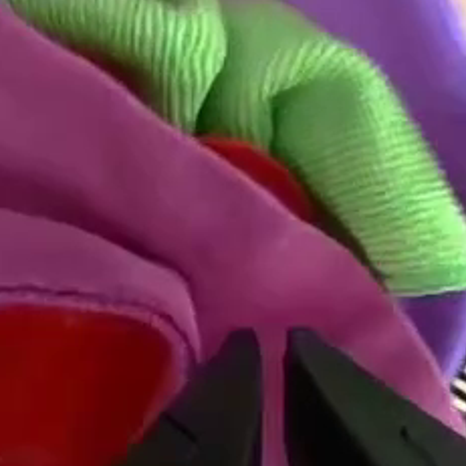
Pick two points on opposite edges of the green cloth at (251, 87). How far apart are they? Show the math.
Actual size ≈ 3.0 cm
Edges: (217, 134), (303, 18)
Size in the image = √((303 - 217)² + (134 - 18)²) = 144 px
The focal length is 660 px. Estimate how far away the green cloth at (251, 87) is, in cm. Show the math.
Depth = focal length × actual size / size in the image = 660 × 3.0 / 144 = 13.8 cm
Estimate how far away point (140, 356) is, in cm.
12.6
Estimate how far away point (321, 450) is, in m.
0.082
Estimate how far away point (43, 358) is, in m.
0.125
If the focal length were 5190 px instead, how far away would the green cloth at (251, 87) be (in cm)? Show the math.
Depth = focal length × actual size / size in the image = 5190 × 3.0 / 144 = 108.1 cm
